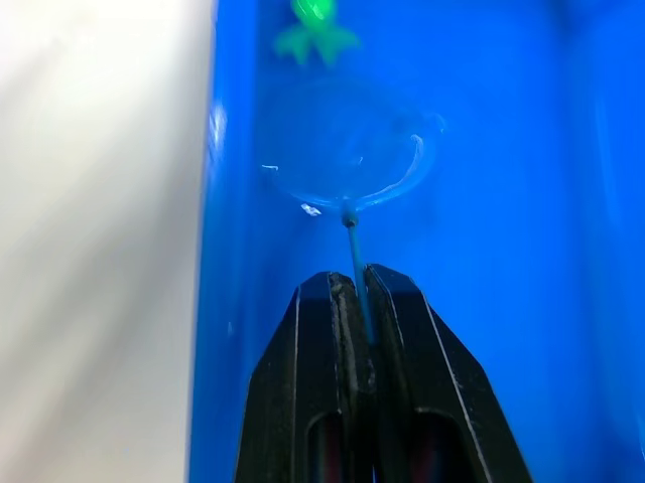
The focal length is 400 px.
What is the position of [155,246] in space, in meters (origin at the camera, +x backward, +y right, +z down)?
(-0.152, -0.065, 0.003)

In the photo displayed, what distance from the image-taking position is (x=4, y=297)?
141 mm

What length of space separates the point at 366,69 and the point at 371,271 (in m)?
0.104

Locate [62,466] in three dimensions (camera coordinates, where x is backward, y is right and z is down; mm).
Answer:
(-136, -91, 80)

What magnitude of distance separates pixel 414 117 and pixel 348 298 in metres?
0.108

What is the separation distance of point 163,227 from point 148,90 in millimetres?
60

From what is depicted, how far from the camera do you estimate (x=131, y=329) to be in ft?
0.481

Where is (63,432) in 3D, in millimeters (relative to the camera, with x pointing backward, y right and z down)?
(-138, -92, 69)

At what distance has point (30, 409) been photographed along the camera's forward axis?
0.451 ft

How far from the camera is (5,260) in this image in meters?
0.143

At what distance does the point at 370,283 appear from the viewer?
0.273 ft

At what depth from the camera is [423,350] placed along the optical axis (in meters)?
0.063

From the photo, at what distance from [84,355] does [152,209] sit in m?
0.059

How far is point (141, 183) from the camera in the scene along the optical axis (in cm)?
15.5

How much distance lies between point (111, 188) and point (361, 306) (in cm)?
12.2

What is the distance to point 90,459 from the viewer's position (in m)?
0.137

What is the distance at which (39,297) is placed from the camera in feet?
0.470

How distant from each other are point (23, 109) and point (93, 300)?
82mm
